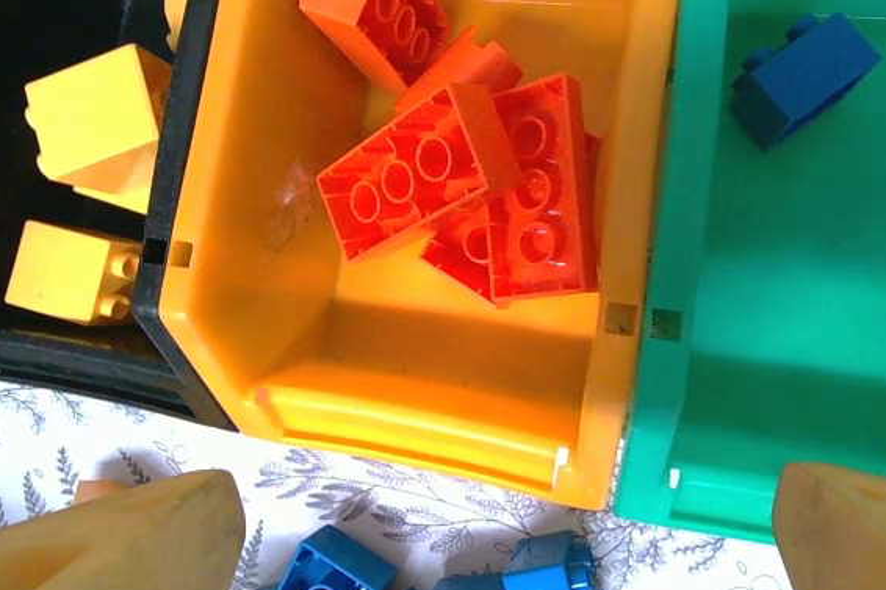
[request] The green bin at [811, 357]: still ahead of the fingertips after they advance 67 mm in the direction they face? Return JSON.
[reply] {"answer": true}
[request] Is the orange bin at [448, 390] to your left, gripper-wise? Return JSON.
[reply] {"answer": true}
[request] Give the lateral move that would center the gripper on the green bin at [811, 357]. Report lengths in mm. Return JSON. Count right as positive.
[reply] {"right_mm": 100}
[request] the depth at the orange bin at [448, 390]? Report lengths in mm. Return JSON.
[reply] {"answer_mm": 206}
